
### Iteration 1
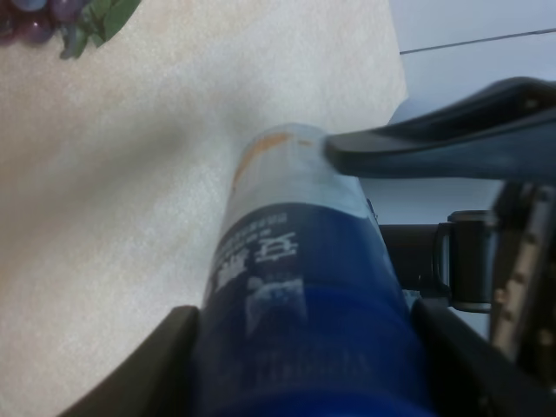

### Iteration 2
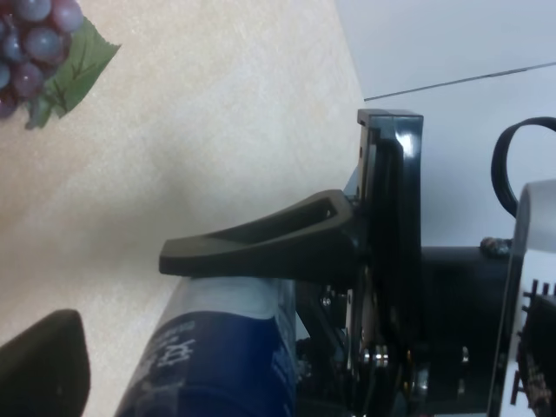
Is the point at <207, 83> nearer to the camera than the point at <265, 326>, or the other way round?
the point at <265, 326>
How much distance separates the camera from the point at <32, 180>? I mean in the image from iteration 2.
30.2 cm
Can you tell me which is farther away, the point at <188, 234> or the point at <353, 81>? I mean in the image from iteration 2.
the point at <353, 81>
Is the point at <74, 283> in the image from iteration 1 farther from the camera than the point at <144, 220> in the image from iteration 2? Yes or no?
no
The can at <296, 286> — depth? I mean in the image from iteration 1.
9.5 cm
